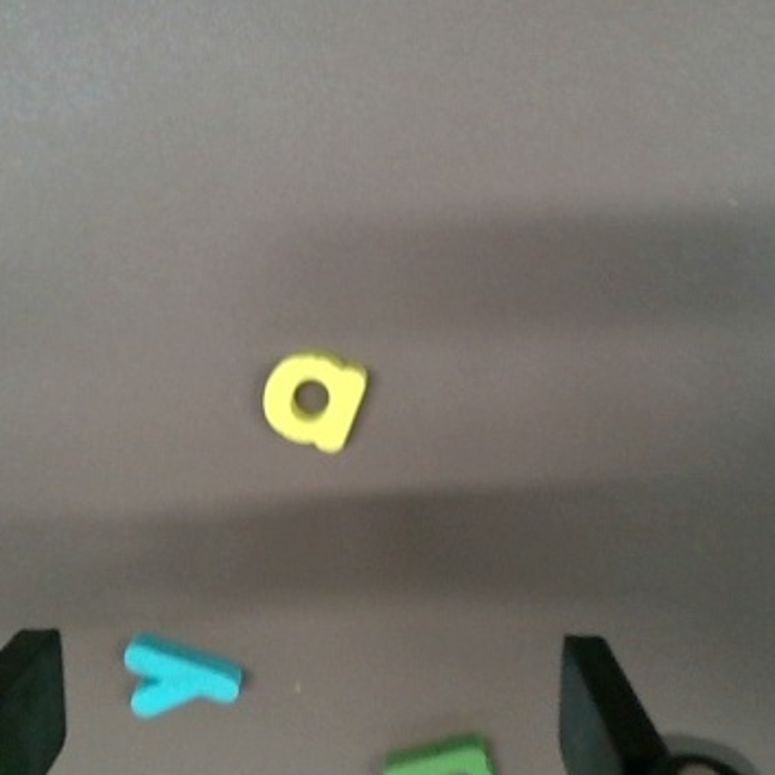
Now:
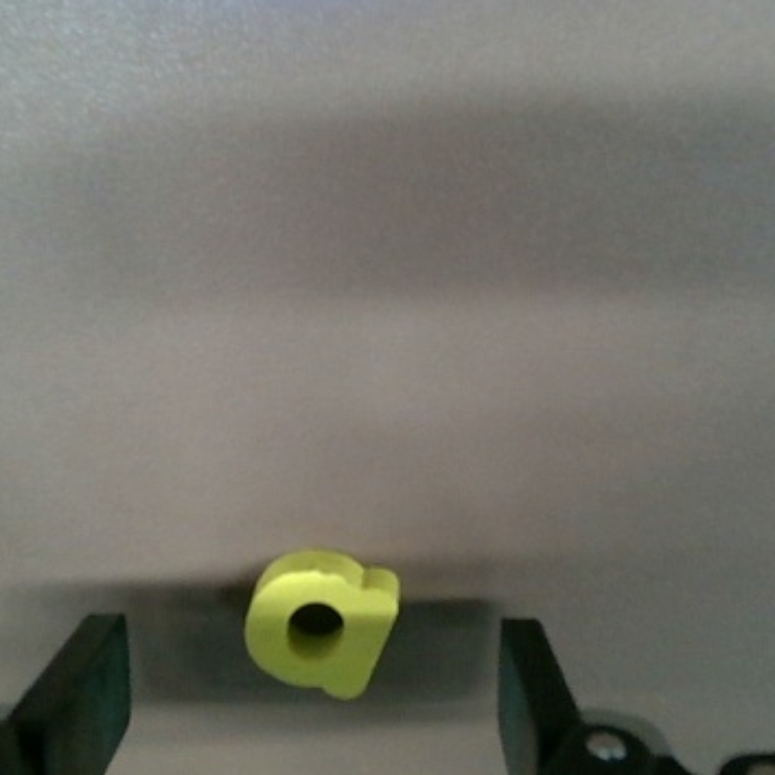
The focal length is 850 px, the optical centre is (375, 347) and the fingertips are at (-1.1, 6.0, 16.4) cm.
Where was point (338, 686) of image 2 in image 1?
[327, 440]
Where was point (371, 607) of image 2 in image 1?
[348, 380]
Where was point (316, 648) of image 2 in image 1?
[310, 414]
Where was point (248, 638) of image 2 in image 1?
[261, 402]
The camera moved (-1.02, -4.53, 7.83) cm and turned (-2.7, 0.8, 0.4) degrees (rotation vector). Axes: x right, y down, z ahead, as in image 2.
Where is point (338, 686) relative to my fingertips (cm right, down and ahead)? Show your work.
Match in image 1: (327, 440)
Lens distortion: small
With the camera's turn undone = (327, 440) rotated by (2.7, -0.8, -0.4) degrees = (316, 400)
Parallax in y = 400 - 686 = -286 px
Pixels from centre = 400 - 347 = 53 px
Depth = (focal length · move down - pixels from centre · move ahead) / parallax = (850 · (-4.53) - 53 · 7.83) / (-286) = (-3850.5 - 414.99) / (-286) = -4265.49 / (-286) = 14.9 cm
Right of the camera = (x - centre x) · depth / focal length = (338 - 375) · 14.9 / 850 = -0.6 cm
Down from the camera = (y - centre y) · depth / focal length = (686 - 347) · 14.9 / 850 = 5.9 cm
Offset = (right, down, depth) - fingertips = (-0.6, 5.9, 14.9) - (-1.1, 6.0, 16.4) = (0.5, -0.1, -1.5) cm
Would closing now pinch that exact spot? yes
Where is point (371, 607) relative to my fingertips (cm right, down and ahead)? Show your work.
Match in image 1: (348, 380)
Lens distortion: small
With the camera's turn undone = (348, 380) rotated by (2.7, -0.8, -0.4) degrees = (336, 340)
Parallax in y = 340 - 607 = -267 px
Pixels from centre = 340 - 347 = -7 px
Depth = (focal length · move down - pixels from centre · move ahead) / parallax = (850 · (-4.53) - (-7) · 7.83) / (-267) = (-3850.5 - (-54.81)) / (-267) = -3795.69 / (-267) = 14.2 cm
Right of the camera = (x - centre x) · depth / focal length = (371 - 375) · 14.2 / 850 = -0.1 cm
Down from the camera = (y - centre y) · depth / focal length = (607 - 347) · 14.2 / 850 = 4.3 cm
Offset = (right, down, depth) - fingertips = (-0.1, 4.3, 14.2) - (-1.1, 6.0, 16.4) = (1.0, -1.7, -2.2) cm
Would closing now pinch that exact spot? no
